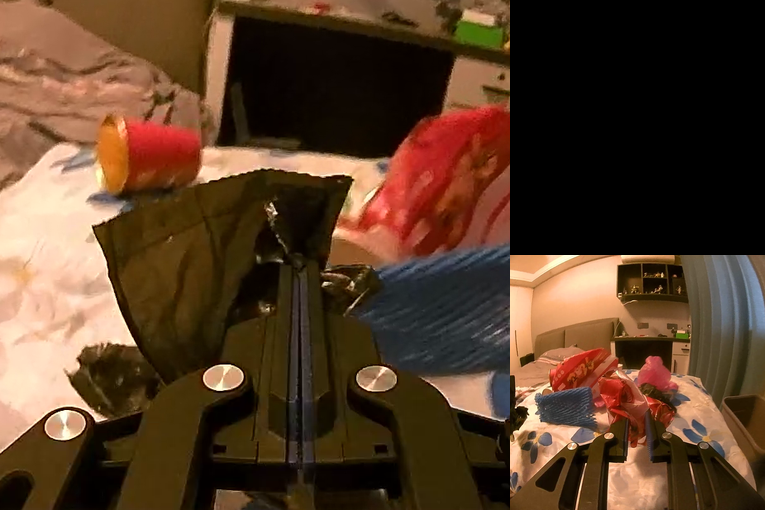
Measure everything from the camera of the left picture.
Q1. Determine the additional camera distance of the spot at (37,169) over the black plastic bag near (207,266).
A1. 16 inches.

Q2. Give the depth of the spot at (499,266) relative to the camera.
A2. 10 inches.

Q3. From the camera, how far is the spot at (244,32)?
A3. 60 inches.

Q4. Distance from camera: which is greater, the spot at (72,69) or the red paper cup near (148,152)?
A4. The spot at (72,69).

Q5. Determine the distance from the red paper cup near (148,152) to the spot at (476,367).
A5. 12 inches.

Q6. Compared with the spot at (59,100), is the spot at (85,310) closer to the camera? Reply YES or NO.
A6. YES.

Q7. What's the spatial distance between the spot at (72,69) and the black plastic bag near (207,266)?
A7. 58 inches.

